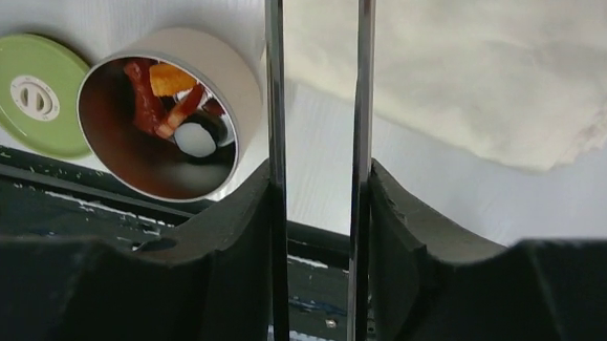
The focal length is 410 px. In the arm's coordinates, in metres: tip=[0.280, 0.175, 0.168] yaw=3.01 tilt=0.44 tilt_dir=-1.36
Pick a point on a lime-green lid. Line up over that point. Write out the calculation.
Lime-green lid: at (38, 73)
Where the gripper would land: (354, 45)
Offset right in the picture ≈ -0.256 m
Offset up in the picture ≈ -0.038 m
Picture right, in the arm's axes = (cos(yaw), sin(yaw)) = (cos(3.01), sin(3.01)) = (-0.991, 0.131)
Picture up, in the arm's axes = (-sin(yaw), cos(yaw)) = (-0.131, -0.991)
Move = offset right × picture right + offset up × picture up = -0.256 × (-0.991, 0.131) + (-0.038) × (-0.131, -0.991) = (0.259, 0.004) m
Target = tip + move = (0.280, 0.175) + (0.259, 0.004) = (0.539, 0.179) m
Length of the move = √(0.259² + 0.004²) = 0.259 m
Lined up already (within 0.02 m)? 0.259 ≥ 0.02, so no
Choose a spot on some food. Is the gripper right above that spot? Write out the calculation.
Food: at (171, 79)
Where the gripper would land: (354, 45)
Offset right in the picture ≈ -0.130 m
Offset up in the picture ≈ -0.027 m
Picture right, in the arm's axes = (cos(yaw), sin(yaw)) = (cos(3.01), sin(3.01)) = (-0.991, 0.131)
Picture up, in the arm's axes = (-sin(yaw), cos(yaw)) = (-0.131, -0.991)
Move = offset right × picture right + offset up × picture up = -0.130 × (-0.991, 0.131) + (-0.027) × (-0.131, -0.991) = (0.132, 0.010) m
Target = tip + move = (0.280, 0.175) + (0.132, 0.010) = (0.412, 0.185) m
Length of the move = √(0.132² + 0.010²) = 0.132 m
Lined up (within 0.02 m)? 0.132 ≥ 0.02, so no
